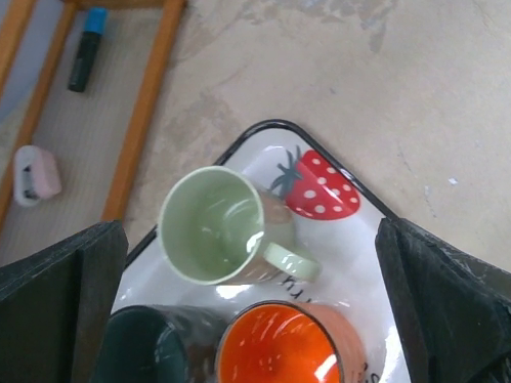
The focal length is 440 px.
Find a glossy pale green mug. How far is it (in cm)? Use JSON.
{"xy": [225, 223], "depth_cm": 39.5}
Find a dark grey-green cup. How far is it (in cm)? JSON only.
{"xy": [156, 359], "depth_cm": 38.1}
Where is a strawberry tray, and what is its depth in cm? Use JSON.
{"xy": [337, 216], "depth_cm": 37.9}
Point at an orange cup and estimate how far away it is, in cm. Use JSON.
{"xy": [292, 351], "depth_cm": 34.8}
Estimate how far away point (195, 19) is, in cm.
51.1
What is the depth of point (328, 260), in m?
0.370
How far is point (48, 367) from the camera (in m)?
0.096
